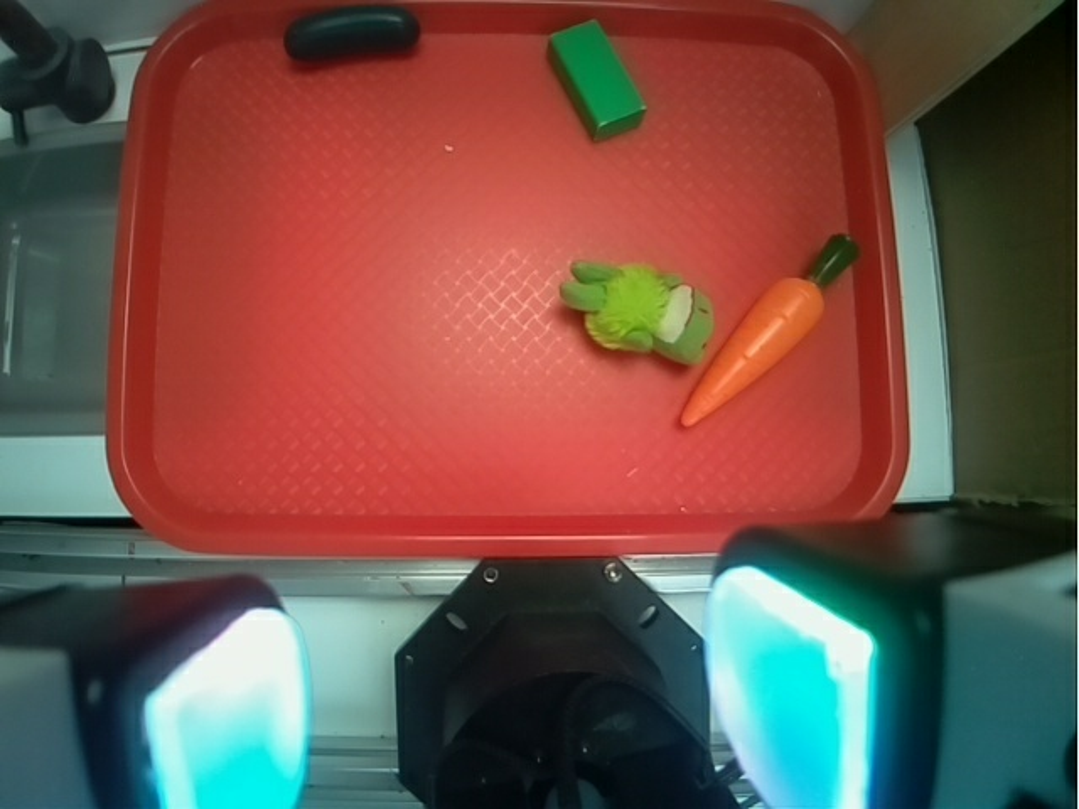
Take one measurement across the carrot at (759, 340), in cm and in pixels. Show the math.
Physical size ≈ 12.9 cm
Opposite edges: (679, 421), (856, 244)
Size in pixels = sqrt((856 - 679)^2 + (421 - 244)^2) = 250 px
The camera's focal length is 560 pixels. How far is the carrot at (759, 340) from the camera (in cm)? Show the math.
Distance = focal length * physical size / size in pixels = 560 * 12.9 / 250 = 28.9 cm
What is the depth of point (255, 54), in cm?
29.7
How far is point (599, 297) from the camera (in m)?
0.262
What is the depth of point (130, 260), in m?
0.279
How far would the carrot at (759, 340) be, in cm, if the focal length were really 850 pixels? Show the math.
Distance = focal length * physical size / size in pixels = 850 * 12.9 / 250 = 43.9 cm
